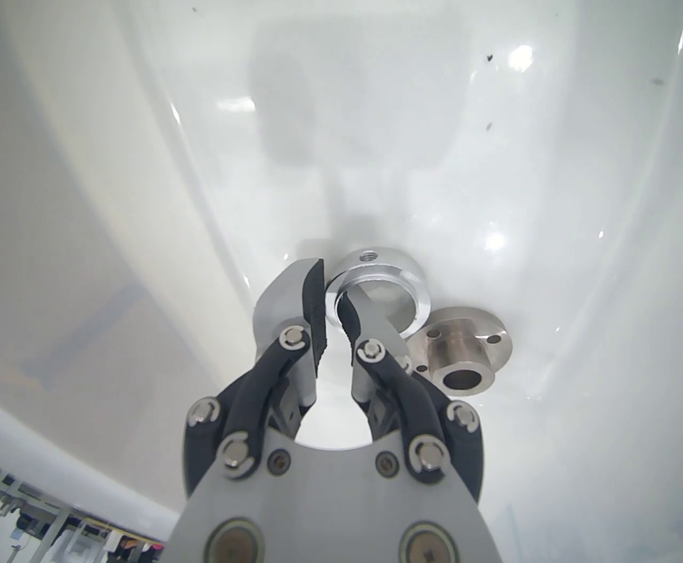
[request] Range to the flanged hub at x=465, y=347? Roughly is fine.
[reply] 0.12 m
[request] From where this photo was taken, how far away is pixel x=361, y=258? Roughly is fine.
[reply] 0.11 m
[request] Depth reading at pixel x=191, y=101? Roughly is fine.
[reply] 0.09 m
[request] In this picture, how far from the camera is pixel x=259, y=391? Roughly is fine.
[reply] 0.07 m
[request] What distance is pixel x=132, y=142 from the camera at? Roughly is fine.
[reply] 0.10 m
